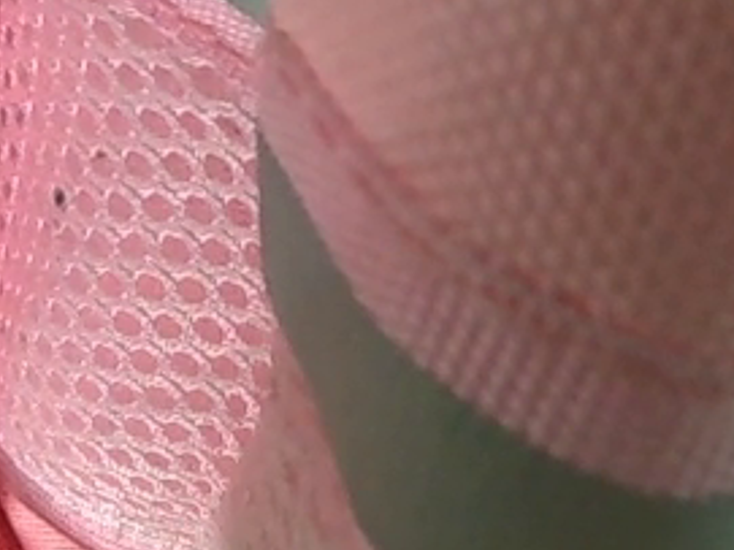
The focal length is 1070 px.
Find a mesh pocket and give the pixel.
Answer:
(125, 242)

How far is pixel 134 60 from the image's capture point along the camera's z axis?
4.37 inches

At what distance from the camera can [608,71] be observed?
57 mm

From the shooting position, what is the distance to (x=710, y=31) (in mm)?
54

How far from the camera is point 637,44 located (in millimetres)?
56

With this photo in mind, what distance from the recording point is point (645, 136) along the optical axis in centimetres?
5.7

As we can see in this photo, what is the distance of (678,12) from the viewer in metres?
0.05

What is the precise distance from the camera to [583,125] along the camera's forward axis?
0.06m
